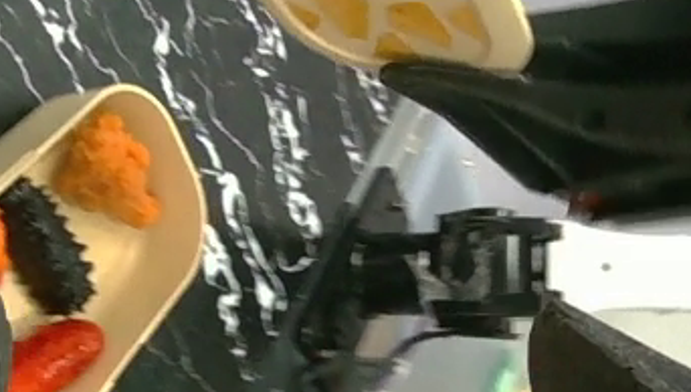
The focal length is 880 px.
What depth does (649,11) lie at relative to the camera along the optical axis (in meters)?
0.283

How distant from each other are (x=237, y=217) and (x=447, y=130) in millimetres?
392

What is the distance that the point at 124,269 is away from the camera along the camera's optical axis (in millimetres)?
424

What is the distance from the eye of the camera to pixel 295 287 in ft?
1.952

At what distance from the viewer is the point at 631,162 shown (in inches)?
11.35

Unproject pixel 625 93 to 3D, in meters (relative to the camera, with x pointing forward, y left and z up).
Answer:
(0.278, -0.086, 0.032)

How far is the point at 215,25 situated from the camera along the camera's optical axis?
52.4cm

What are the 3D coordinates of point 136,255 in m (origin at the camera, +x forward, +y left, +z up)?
(0.430, 0.105, -0.030)

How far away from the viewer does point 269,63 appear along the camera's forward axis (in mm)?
578

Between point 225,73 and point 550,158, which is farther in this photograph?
point 225,73

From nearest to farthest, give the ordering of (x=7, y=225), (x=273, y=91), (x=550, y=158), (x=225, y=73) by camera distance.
(x=550, y=158)
(x=7, y=225)
(x=225, y=73)
(x=273, y=91)

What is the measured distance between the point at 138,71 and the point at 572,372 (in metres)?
0.371

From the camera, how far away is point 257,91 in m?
0.565

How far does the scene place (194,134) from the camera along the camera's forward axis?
0.500 metres

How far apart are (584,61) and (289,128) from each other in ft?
1.065

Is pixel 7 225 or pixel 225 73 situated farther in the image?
pixel 225 73

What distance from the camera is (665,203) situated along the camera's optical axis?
299 mm

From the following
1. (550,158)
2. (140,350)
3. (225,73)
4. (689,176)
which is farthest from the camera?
(225,73)

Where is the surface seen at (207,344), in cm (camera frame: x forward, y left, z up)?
(49.9, 8.0, -8.6)

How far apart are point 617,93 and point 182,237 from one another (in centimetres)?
22.9

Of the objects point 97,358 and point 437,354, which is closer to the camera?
point 97,358

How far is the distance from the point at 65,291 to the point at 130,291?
5.0cm

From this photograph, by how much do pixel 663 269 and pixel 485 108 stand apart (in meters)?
0.322
